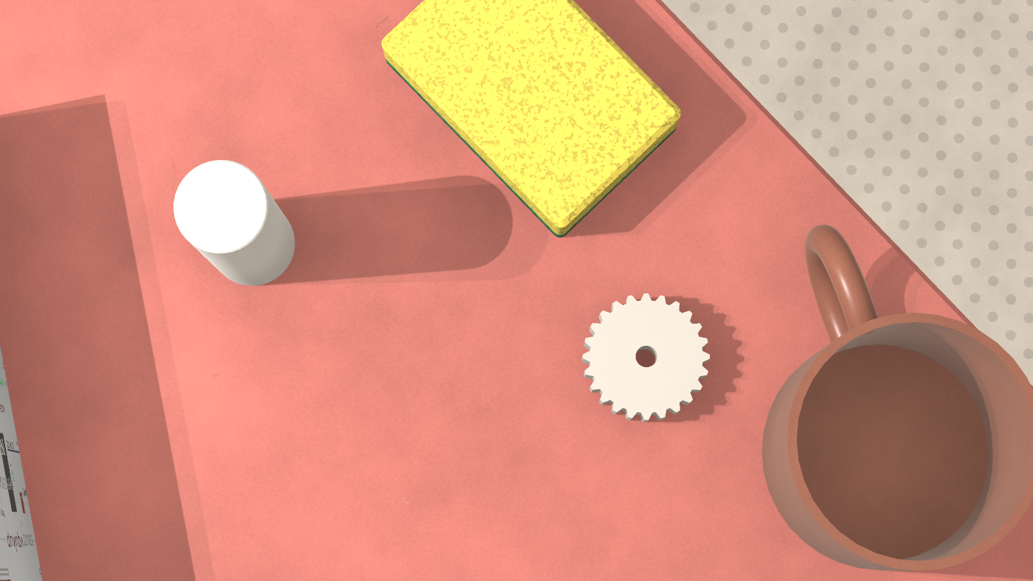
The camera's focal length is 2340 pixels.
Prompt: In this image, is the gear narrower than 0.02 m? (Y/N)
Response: N

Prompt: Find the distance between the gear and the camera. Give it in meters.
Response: 0.794 m

